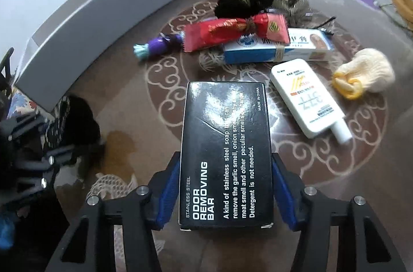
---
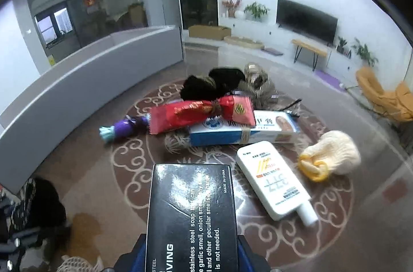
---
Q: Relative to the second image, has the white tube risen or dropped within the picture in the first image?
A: risen
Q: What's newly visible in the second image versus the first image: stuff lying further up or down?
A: up
